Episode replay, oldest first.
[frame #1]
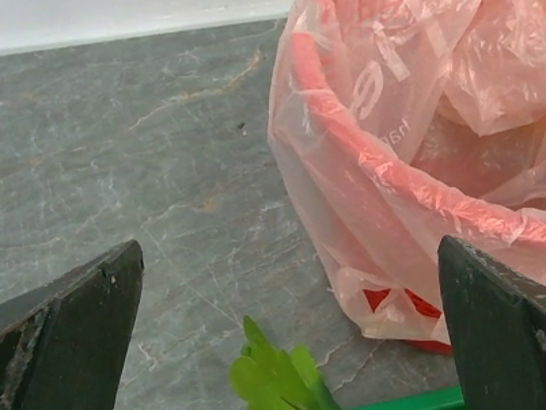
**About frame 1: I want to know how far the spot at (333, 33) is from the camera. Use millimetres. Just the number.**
293

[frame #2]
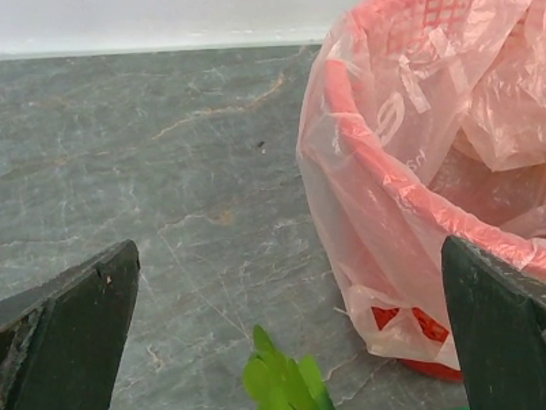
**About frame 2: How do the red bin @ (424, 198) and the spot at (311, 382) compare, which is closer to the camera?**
red bin @ (424, 198)

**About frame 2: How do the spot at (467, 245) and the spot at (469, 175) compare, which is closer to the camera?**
spot at (467, 245)

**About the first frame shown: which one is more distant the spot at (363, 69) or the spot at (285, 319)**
spot at (285, 319)

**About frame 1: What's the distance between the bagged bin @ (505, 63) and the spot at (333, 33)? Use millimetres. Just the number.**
123

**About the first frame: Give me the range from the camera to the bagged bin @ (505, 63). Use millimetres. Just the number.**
333

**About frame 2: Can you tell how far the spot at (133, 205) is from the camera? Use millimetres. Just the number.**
502

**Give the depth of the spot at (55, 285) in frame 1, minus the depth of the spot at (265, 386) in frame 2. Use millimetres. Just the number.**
-152

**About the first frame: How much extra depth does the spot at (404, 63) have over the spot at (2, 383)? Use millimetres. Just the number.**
285

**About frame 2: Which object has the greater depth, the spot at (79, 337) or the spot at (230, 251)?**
spot at (230, 251)

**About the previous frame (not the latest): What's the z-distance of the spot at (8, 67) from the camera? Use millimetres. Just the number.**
606

